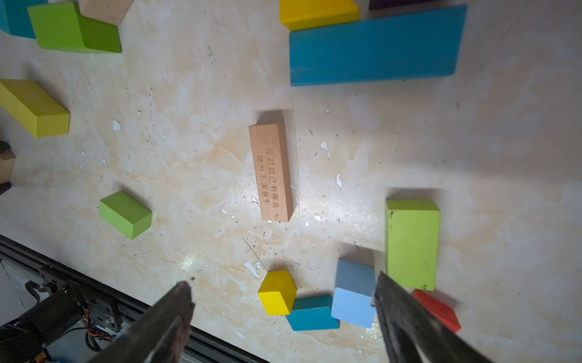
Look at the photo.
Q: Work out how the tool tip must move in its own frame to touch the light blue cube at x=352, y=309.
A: Right by 0.050m, down by 0.065m and forward by 0.034m
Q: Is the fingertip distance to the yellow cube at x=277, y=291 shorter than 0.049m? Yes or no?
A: No
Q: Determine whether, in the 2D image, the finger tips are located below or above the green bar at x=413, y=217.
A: Below
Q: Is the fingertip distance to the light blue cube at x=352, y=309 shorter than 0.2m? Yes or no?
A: Yes
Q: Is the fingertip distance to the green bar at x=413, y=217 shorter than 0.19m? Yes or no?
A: Yes
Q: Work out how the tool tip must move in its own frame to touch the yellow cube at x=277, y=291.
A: Left by 0.008m, down by 0.079m and forward by 0.057m
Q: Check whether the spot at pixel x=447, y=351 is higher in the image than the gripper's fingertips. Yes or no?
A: No
